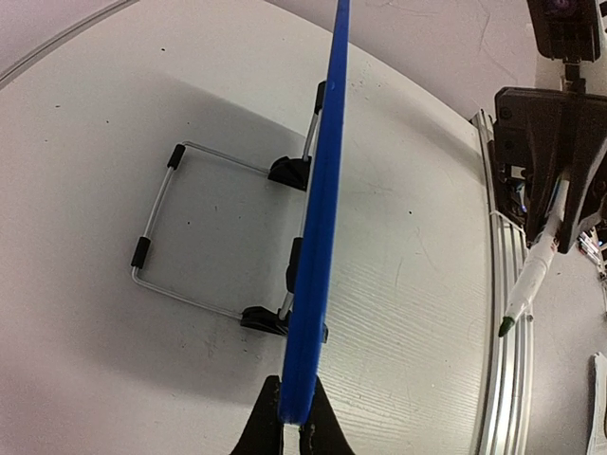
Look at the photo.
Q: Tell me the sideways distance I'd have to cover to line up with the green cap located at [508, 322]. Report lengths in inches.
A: right by 2.5
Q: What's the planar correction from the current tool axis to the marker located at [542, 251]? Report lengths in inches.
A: right by 3.6, then up by 1.4
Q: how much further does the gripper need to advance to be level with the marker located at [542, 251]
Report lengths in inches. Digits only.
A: 0.7
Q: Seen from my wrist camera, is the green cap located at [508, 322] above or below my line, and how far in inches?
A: up by 1.0
